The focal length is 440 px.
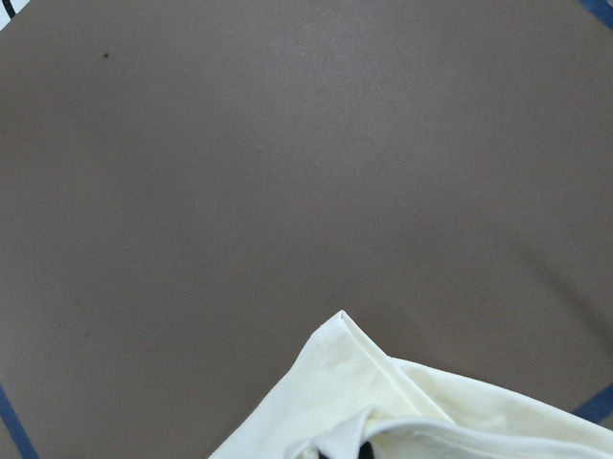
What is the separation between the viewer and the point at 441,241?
0.222 m

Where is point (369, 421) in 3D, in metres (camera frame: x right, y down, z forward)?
(0.027, 0.085, 0.195)

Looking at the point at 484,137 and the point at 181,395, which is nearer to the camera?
the point at 484,137

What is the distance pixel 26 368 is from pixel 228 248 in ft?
0.504

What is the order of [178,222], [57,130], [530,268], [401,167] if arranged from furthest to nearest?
[57,130], [178,222], [401,167], [530,268]

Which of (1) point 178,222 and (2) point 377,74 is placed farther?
(1) point 178,222

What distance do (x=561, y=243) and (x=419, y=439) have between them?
11.2cm

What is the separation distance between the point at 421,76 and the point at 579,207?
0.331 ft

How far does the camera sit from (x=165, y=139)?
0.269m

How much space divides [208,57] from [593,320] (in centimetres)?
24.9

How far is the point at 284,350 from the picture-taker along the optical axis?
0.776 feet

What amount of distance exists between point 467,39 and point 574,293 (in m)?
0.137

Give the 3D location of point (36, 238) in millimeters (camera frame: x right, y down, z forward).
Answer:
(-174, 7, 285)

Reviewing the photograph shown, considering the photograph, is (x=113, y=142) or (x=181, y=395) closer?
(x=181, y=395)

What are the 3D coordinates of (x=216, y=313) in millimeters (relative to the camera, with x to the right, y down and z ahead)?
(-51, 48, 249)

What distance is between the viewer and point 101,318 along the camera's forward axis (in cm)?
26.7

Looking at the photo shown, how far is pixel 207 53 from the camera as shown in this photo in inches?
10.57

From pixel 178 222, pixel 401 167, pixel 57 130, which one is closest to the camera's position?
pixel 401 167

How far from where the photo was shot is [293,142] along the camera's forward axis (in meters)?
0.248

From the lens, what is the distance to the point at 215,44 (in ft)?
0.879

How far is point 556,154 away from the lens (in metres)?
0.213

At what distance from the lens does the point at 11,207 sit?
0.959 ft

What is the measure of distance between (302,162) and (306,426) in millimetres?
139
